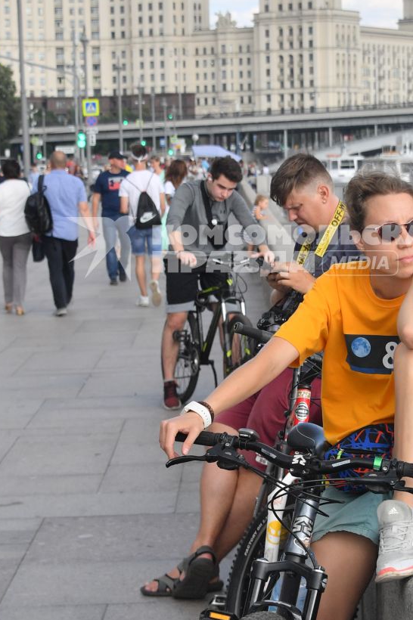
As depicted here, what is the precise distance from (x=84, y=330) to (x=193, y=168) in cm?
3118

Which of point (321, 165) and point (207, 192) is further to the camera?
point (207, 192)

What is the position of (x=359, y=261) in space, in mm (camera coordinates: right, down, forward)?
(447, -140, 3996)

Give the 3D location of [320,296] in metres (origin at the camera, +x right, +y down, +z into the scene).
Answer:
(0.31, -0.04, 3.74)

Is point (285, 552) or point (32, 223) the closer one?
point (285, 552)

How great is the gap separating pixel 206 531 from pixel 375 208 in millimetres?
1906

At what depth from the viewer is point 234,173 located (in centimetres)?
840

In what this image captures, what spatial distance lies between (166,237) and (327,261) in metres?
3.84

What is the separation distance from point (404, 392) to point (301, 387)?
524 millimetres

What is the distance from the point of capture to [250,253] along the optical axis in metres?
7.13

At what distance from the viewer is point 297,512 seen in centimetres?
327

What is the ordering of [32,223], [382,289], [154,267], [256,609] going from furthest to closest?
[154,267], [32,223], [382,289], [256,609]

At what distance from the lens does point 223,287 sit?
834 cm

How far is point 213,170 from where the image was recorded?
330 inches

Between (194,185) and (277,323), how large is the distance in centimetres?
395

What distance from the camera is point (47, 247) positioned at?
1443cm

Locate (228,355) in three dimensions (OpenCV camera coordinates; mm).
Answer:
(116, 244, 7366)

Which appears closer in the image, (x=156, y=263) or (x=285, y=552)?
(x=285, y=552)

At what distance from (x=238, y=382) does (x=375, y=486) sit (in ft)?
1.78

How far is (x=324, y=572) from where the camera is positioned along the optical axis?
10.6ft

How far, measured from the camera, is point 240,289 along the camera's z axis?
8821mm

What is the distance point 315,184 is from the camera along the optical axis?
16.4 ft

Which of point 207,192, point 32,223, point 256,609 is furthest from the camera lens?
point 32,223
